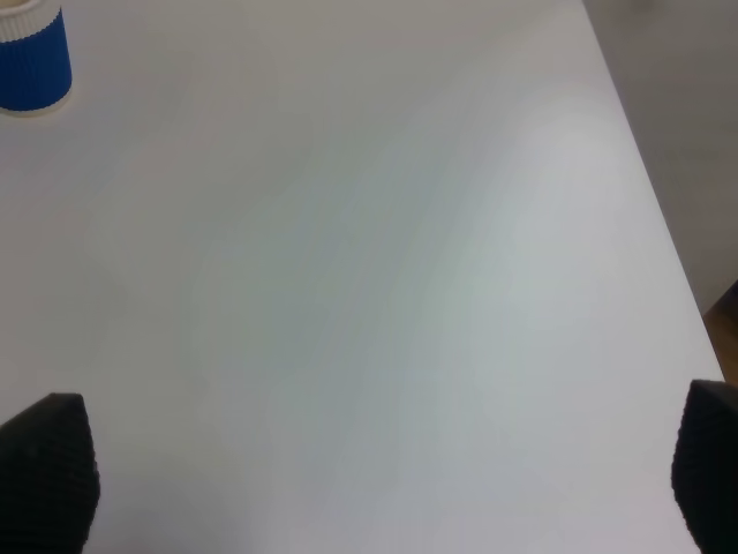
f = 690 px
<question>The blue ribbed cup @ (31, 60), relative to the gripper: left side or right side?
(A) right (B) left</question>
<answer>B</answer>
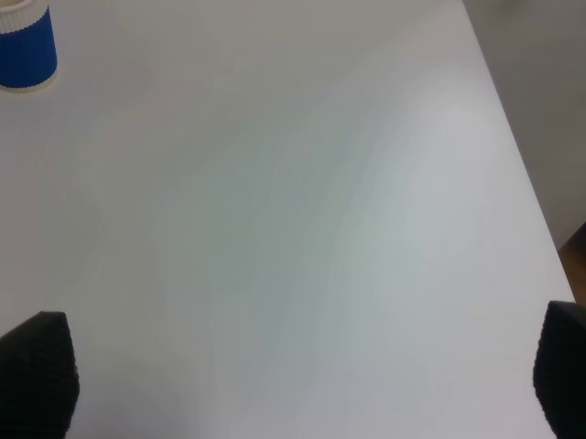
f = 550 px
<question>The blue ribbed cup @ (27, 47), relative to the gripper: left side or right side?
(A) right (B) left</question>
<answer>B</answer>
